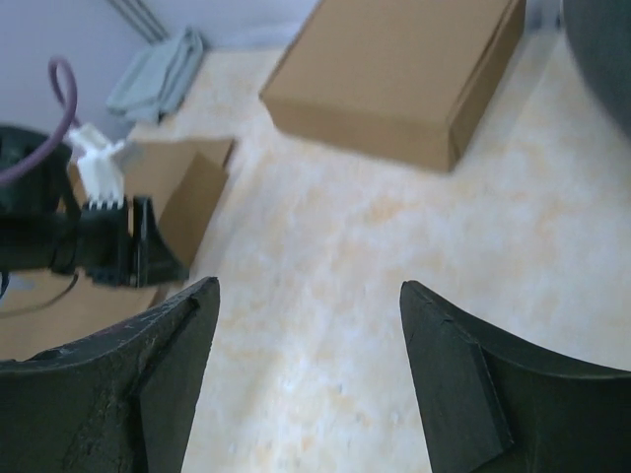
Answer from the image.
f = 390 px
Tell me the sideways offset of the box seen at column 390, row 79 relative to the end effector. 8.5 cm right.
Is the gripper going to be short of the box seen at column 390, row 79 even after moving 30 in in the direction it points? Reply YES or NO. NO.
